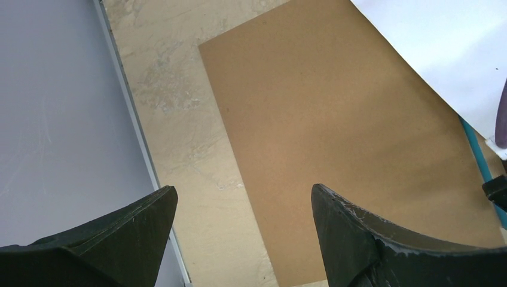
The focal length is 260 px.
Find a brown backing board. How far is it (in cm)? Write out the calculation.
Position in the image: (338, 122)
Opposite edges: (242, 175), (446, 105)
Apparent span = √((446 - 242)² + (175 - 105)²) = 216 px
Real span ≈ 29.5 cm
Depth = focal length × real span / apparent span = 260 × 29.5 / 216 = 35.5 cm
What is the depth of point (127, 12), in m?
0.447
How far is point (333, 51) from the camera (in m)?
0.361
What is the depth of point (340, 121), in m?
0.364
